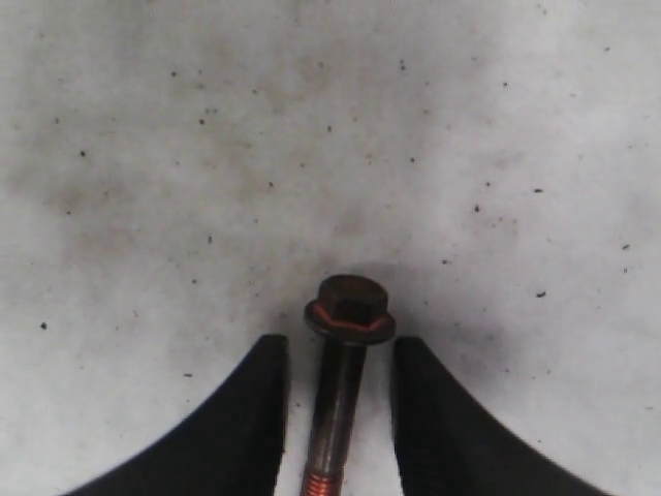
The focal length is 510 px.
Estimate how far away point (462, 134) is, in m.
0.116
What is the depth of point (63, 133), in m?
0.124
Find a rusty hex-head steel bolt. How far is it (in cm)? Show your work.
Location: (340, 404)
Endpoints: (346, 459), (351, 275)
Size in pixels = √((351 − 346)² + (459 − 275)²) = 184 px
Actual size ≈ 4.5 cm
Depth = focal length × actual size / size in pixels = 510 × 4.5 / 184 = 12.5 cm
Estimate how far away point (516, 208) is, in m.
0.118
